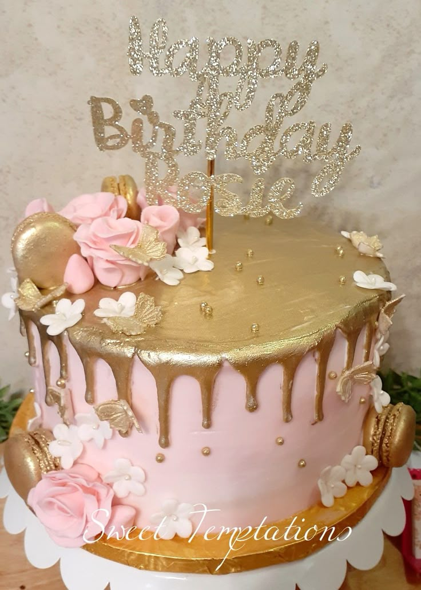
The glitter cake topper near (216,115) — real length? Roughly is fine. 15cm
For this image, determine the depth of the glitter cake topper near (216,115). Roughly is fine. 46cm
I'd like to know the width of the pink fondant rose near (72,504). Roughly is fine. 4cm
How far is the topper stick near (209,209) from where the picture was taken? Roughly is fine. 50cm
Not the pixel distance, the real one: how far is the gold cake board near (252,547) from the topper stick near (209,209)? Roughly is fine. 19cm
